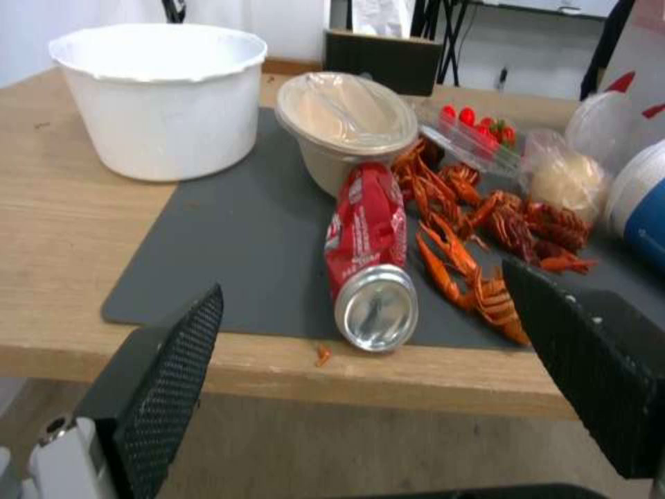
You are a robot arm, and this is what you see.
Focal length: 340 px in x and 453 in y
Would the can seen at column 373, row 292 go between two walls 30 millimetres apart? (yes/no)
no
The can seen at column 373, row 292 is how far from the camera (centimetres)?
20.6
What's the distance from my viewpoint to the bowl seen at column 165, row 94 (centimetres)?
31.4
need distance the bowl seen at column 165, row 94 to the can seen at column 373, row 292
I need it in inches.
9.7
